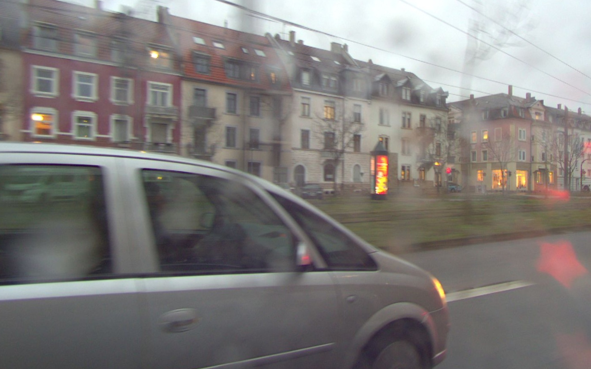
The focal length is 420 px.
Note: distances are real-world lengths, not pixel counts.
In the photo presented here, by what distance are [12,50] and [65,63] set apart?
11.3 ft

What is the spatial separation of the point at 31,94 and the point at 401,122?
40479mm

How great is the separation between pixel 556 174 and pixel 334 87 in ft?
177

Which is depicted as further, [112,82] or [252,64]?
[112,82]

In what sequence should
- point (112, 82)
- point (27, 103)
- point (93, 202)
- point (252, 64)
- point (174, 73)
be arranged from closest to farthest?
point (93, 202)
point (252, 64)
point (27, 103)
point (112, 82)
point (174, 73)

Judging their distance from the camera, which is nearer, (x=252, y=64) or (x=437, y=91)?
(x=252, y=64)

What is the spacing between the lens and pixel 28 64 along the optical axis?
109 ft

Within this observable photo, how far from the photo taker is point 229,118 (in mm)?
41984

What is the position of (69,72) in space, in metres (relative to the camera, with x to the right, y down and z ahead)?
(-18.14, -8.73, 34.70)

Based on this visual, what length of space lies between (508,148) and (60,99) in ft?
212

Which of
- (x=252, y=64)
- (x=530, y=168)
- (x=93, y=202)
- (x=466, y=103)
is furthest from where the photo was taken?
(x=530, y=168)

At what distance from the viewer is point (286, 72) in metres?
7.86

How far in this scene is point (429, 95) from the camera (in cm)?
5839

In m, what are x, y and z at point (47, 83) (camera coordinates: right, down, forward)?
(-19.50, -7.69, 34.14)

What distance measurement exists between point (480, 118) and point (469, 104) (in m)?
68.4

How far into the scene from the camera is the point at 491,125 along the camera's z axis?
2813 inches

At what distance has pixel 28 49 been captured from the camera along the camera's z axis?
33248 mm

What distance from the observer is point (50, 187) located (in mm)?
1890

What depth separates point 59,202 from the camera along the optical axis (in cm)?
184

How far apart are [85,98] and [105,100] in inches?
58.2

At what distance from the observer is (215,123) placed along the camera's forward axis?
135 feet

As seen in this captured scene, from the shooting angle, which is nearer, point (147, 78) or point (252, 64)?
point (252, 64)

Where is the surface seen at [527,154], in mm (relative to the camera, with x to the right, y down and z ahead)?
(40908, -5010, 71307)
